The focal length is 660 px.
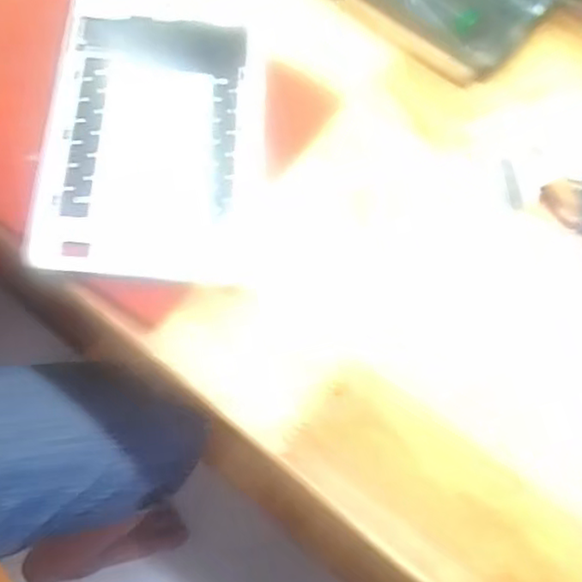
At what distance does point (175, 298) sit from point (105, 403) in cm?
24.5

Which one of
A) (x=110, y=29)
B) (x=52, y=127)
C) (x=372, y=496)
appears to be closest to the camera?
(x=372, y=496)

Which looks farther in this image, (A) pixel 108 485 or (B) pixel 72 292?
(A) pixel 108 485

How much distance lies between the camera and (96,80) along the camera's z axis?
0.386m

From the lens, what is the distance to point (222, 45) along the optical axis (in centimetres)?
40.8

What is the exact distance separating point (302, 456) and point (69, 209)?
180 mm

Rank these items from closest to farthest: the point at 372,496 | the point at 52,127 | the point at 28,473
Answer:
the point at 372,496
the point at 52,127
the point at 28,473

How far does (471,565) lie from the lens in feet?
1.041

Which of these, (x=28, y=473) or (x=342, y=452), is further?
(x=28, y=473)

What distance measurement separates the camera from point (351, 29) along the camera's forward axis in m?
0.422

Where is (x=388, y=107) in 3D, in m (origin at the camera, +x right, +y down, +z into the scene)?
(0.058, -0.112, 0.410)

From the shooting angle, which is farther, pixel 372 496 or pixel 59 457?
pixel 59 457

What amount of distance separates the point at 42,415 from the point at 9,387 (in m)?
0.036

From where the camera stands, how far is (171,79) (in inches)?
15.43

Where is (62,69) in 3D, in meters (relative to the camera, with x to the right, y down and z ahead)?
(-0.137, -0.132, 0.380)

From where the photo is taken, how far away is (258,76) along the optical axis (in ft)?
1.328

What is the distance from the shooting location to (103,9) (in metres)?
0.408

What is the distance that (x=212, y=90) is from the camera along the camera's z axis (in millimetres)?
395

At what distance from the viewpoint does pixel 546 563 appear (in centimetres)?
32.2

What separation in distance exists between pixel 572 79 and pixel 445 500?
278mm

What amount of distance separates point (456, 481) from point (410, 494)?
0.026 meters

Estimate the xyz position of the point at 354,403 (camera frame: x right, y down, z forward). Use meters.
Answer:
(0.032, 0.058, 0.345)

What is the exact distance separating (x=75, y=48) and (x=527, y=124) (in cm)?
28.0
